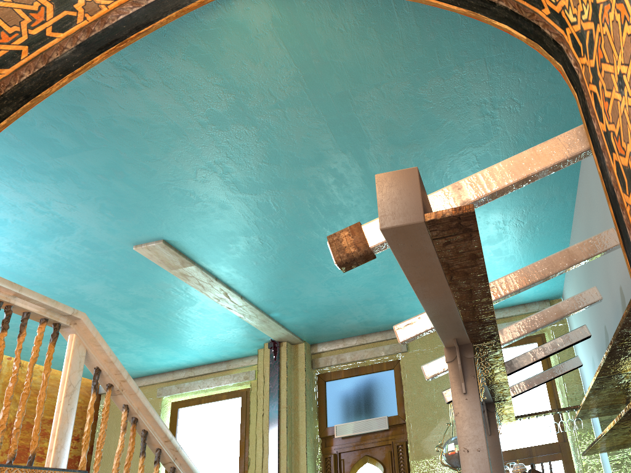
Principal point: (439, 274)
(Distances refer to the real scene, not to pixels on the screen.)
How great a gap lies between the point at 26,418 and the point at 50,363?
5.95 meters

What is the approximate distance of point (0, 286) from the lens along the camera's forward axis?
11.0 ft

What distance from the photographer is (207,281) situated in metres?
6.56

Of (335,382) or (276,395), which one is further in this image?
(335,382)

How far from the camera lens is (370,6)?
3.48 m

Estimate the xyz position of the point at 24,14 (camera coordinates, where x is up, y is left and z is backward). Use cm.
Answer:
(136, 221, -275)

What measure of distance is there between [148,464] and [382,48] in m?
8.48

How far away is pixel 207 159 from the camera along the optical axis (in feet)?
15.1

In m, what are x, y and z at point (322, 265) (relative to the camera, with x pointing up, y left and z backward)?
(0.11, 1.53, -6.70)

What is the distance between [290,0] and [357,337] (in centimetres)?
656

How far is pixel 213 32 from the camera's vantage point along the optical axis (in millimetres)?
3496

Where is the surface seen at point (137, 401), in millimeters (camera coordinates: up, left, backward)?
(-1068, 2537, -4406)

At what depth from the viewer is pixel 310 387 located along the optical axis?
905 cm

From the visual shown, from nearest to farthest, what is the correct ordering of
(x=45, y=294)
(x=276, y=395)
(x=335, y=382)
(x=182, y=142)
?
(x=182, y=142) → (x=45, y=294) → (x=276, y=395) → (x=335, y=382)

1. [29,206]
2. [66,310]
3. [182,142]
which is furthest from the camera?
[29,206]

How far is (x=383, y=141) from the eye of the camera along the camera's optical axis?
4.71 meters

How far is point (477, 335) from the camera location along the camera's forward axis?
3352 mm

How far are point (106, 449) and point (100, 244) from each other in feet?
18.0

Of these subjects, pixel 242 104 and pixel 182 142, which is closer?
pixel 242 104

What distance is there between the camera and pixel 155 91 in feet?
12.7

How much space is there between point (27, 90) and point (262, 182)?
212 centimetres

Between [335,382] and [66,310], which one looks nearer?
[66,310]

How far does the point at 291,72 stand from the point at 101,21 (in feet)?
3.99
